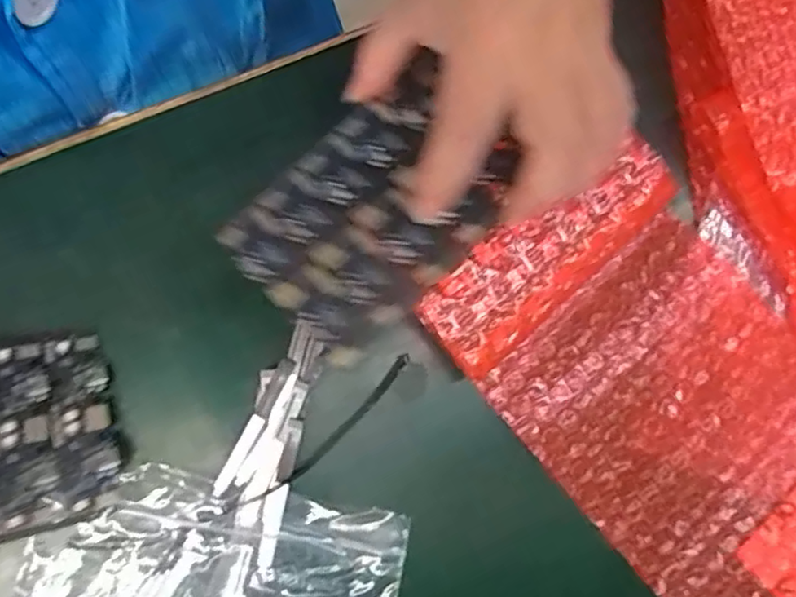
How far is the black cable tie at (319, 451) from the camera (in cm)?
28.5
